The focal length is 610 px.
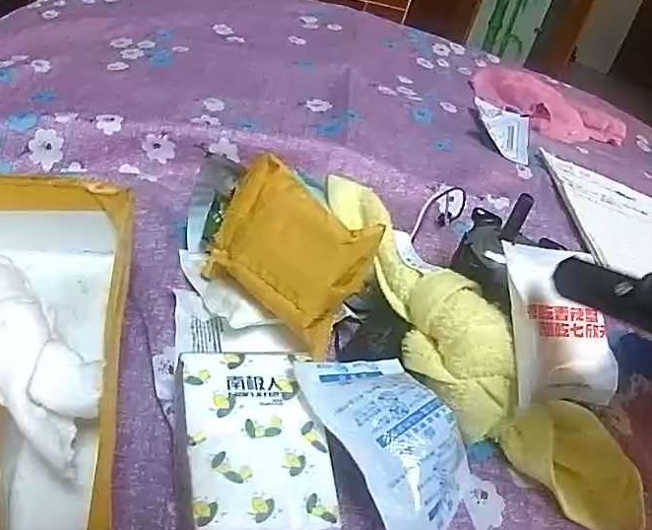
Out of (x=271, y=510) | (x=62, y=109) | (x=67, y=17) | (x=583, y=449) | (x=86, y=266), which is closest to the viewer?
(x=271, y=510)

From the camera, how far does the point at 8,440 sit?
20.3 centimetres

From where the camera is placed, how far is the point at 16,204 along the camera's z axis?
0.279 meters

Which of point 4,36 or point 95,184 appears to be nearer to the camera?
point 95,184

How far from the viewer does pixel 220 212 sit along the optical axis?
12.22 inches

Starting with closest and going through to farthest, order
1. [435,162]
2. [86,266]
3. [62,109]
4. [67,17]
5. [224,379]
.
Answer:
[224,379], [86,266], [62,109], [435,162], [67,17]

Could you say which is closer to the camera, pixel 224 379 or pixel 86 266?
pixel 224 379

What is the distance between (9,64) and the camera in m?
0.463

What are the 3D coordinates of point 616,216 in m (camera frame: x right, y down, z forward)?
(0.268, -0.054, 0.518)

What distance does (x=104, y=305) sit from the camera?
0.276 m

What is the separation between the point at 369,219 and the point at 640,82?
15.914ft

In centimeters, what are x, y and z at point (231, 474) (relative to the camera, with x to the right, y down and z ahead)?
(-3.3, 7.1, 19.7)

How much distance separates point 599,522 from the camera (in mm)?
244

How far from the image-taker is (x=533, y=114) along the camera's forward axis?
2.076 ft

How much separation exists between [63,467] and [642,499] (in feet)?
0.818

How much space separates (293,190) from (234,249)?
0.039m

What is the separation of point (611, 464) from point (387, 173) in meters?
0.248

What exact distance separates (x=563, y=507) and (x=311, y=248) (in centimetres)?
16.3

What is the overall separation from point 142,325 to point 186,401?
0.072 meters

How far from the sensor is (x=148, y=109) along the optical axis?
0.447 m

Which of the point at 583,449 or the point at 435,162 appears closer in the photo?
the point at 583,449

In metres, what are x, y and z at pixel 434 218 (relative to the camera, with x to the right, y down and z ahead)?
(0.075, -0.034, 0.416)

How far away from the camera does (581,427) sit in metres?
0.262
